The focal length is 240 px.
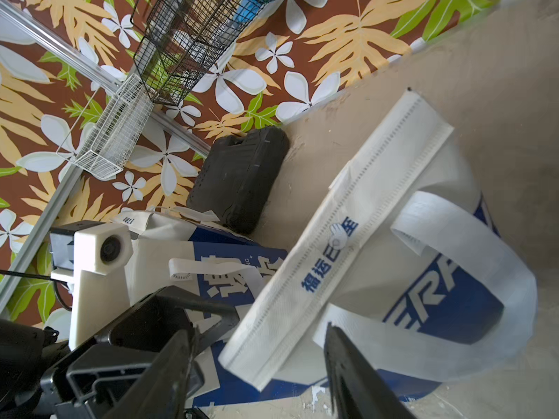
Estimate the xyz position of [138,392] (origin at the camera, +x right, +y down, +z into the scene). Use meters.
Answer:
(-0.038, 0.045, 0.059)

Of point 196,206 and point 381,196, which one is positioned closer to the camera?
point 381,196

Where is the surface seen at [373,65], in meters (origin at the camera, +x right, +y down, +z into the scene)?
(0.216, -0.314, 0.572)

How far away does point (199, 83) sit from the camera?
689mm

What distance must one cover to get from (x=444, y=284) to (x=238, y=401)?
189mm

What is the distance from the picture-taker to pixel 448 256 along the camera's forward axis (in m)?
0.146

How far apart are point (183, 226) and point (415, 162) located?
0.345 meters

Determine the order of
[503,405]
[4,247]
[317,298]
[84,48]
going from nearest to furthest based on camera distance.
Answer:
[317,298] → [503,405] → [4,247] → [84,48]

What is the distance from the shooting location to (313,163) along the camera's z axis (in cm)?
56.4

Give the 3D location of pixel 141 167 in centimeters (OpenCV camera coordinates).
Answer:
(-47.9, -13.5, 76.8)

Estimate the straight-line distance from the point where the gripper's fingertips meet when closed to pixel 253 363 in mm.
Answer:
60

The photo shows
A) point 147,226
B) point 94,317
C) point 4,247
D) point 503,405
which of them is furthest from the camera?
point 4,247

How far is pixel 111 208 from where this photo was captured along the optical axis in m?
0.685

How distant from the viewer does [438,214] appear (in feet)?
0.472

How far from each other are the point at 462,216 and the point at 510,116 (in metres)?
0.310

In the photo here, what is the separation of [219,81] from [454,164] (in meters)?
0.676

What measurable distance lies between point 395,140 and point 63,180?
795mm

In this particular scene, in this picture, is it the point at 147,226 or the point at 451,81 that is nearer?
the point at 147,226

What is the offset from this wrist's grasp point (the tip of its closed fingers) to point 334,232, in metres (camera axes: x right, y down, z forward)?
(0.041, -0.037, 0.050)

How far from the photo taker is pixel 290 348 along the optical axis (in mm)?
143

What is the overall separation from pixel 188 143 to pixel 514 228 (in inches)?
36.20

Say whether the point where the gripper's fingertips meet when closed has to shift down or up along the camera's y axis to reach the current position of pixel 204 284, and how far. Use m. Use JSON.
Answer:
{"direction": "down", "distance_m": 0.021}

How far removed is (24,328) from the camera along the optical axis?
176 millimetres

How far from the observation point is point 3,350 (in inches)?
6.13

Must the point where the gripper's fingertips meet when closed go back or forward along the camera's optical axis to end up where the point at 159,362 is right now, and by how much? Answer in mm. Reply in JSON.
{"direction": "back", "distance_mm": 26}

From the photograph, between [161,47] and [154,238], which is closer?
[154,238]

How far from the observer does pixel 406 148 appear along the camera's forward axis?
0.472 ft
